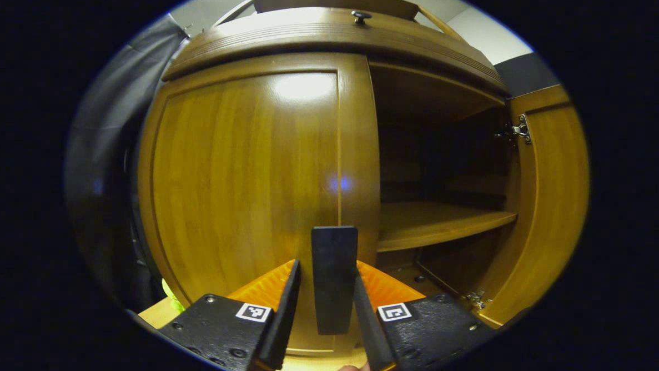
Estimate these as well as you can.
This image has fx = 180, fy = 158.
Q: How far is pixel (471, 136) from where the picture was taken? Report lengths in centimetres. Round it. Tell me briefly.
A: Along the camera's viewing axis, pixel (471, 136) is 27 centimetres out.
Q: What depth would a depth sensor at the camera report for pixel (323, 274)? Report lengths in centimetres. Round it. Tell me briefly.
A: Pixel (323, 274) is at a depth of 10 centimetres.
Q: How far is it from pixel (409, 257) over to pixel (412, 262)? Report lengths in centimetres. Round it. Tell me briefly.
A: The distance separating pixel (409, 257) and pixel (412, 262) is roughly 3 centimetres.
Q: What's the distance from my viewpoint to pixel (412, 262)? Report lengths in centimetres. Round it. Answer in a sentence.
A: The distance between the camera and pixel (412, 262) comes out to 50 centimetres.
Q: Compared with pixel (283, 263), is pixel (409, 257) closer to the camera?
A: no
